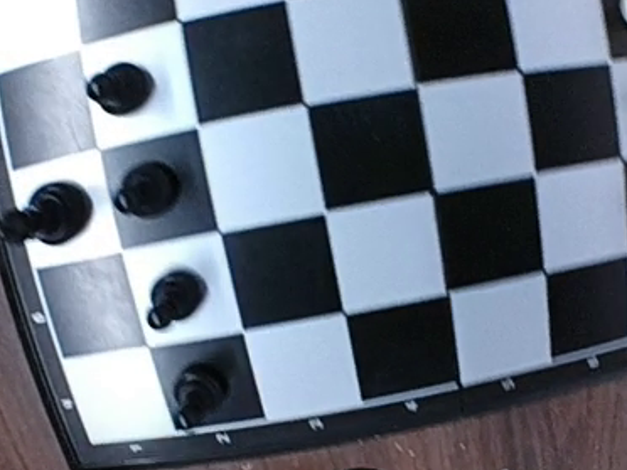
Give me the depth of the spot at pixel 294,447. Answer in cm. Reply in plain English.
18.2 cm, roughly.
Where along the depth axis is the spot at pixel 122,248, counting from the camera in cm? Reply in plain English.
16.8 cm or so.
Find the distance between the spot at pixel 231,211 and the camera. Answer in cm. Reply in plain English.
Estimated at 16.6 cm.
